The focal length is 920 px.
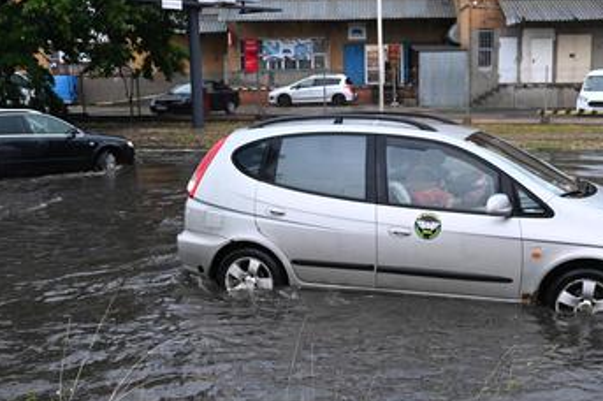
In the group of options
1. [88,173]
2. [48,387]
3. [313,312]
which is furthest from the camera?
[88,173]

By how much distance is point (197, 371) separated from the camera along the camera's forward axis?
20.7 feet

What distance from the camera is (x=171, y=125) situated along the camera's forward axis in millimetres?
31048

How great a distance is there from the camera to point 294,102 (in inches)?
1729

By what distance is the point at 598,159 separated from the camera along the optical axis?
19.9 metres

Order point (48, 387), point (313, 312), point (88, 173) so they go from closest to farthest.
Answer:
point (48, 387), point (313, 312), point (88, 173)

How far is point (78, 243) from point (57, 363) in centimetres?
479

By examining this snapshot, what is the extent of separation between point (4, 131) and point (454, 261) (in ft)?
41.6

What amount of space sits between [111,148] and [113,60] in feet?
36.0

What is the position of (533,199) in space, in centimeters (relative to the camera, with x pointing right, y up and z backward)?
(184, 1, -723)

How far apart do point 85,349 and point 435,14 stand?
43605mm

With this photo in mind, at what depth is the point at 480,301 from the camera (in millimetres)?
7479

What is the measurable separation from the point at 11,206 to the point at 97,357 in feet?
27.3

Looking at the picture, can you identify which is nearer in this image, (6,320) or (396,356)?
(396,356)

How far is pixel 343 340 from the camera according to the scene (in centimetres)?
685

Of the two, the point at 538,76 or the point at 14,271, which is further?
the point at 538,76

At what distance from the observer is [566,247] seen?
23.2 feet

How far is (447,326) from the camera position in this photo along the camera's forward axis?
278 inches

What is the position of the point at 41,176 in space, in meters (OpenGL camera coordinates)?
(-5.03, 0.45, -18.23)

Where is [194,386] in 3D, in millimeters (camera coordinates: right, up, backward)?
(-698, -1211, -6010)

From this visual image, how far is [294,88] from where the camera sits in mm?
44020

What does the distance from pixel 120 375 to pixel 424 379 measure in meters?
2.06

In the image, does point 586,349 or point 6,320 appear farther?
point 6,320
